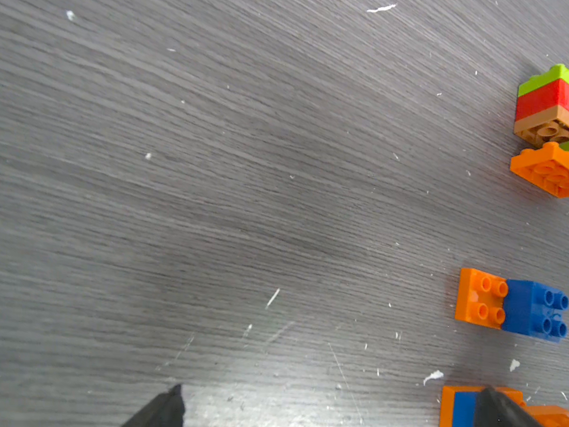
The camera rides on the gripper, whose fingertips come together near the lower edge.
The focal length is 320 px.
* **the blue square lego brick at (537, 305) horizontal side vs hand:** right
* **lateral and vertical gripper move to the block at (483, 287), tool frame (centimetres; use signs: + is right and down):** 10.0, 3.0
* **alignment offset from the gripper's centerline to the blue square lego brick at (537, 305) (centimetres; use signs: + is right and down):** 13.1, 3.7
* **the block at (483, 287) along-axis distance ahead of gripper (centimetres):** 10.1
